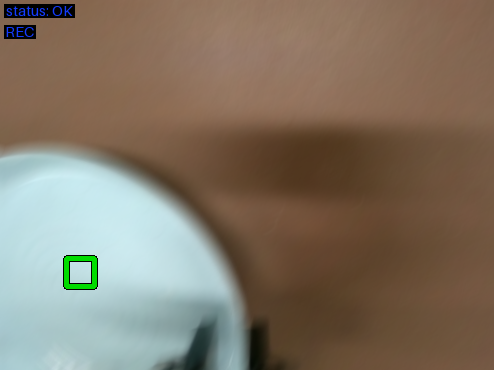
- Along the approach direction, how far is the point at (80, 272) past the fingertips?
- It's 18 millimeters.
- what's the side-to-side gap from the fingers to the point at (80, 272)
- Roughly 78 millimeters left.
